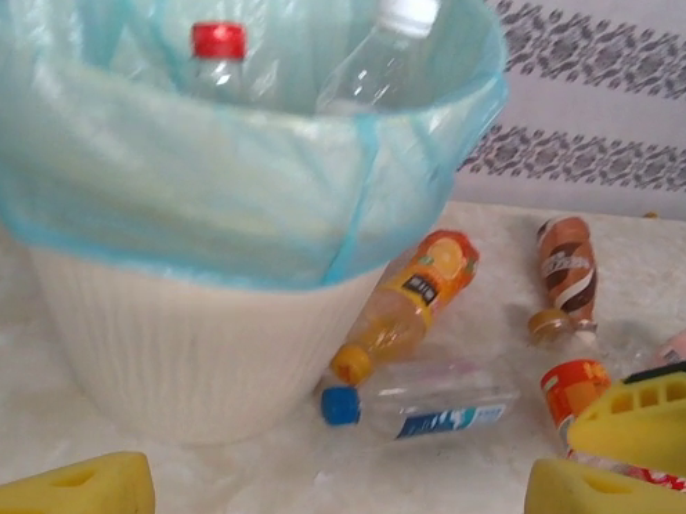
Measured against the claw, the white cap near <408, 10> lies right.
The end effector reaches the red cap near <215, 40> with its fingertips after moving 7 cm to the left, 6 cm up and 26 cm forward.
Looking through the wrist camera, the vertical separation between the gripper's forward line and the white cap near <408, 10> is 8 cm up.
The gripper's remaining advance to be level with the white cap near <408, 10> is 23 cm.
